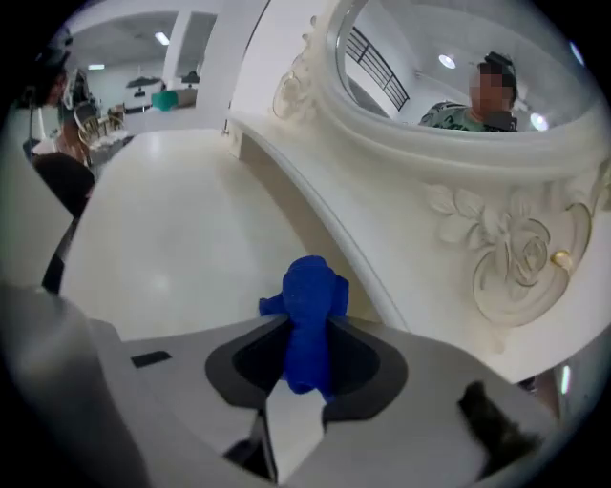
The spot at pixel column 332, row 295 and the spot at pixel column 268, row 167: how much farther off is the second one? 8 in.
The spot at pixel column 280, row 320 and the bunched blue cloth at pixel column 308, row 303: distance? 1 in
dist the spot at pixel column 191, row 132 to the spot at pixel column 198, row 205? ~16 in
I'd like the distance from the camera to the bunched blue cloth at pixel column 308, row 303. It's roughly 4 in from the lens.
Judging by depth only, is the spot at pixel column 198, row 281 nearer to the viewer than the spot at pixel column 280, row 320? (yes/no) No.
